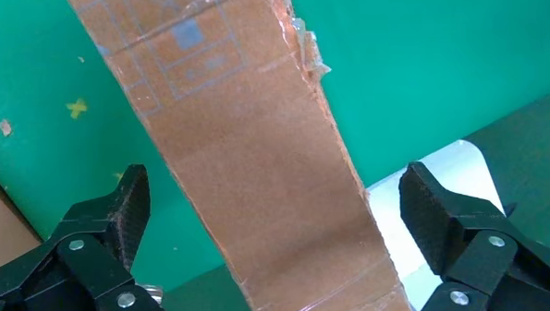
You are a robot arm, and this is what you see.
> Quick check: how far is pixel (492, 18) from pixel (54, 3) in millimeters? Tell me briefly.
distance from pixel (492, 18) to pixel (54, 3) is roughly 406 millimeters
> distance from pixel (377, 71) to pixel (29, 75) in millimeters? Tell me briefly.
Pixel (29, 75) lies at a distance from pixel (377, 71) of about 320 millimeters.
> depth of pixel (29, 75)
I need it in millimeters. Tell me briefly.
Pixel (29, 75) appears at a camera distance of 337 millimeters.
